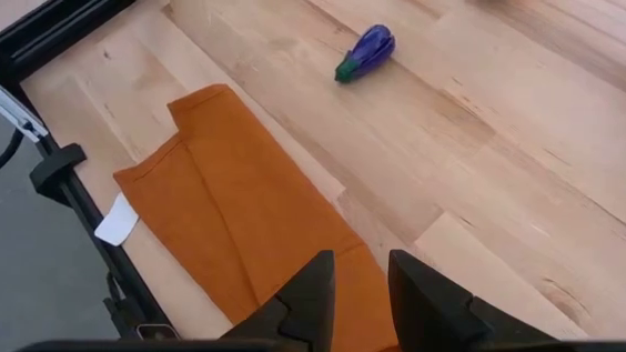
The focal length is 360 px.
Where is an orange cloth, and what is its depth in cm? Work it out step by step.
Position in the image: (222, 195)
Edge pixels: (222, 309), (336, 211)
Span in pixels = √((336 − 222)² + (309 − 211)²) = 150 px
Physical span ≈ 13.2 cm
Distance from the camera = focal length × physical span / span in pixels = 360 × 13.2 / 150 = 31.7 cm
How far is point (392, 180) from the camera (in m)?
0.335
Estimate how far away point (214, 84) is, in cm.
38.6
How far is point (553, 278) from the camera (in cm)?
28.3
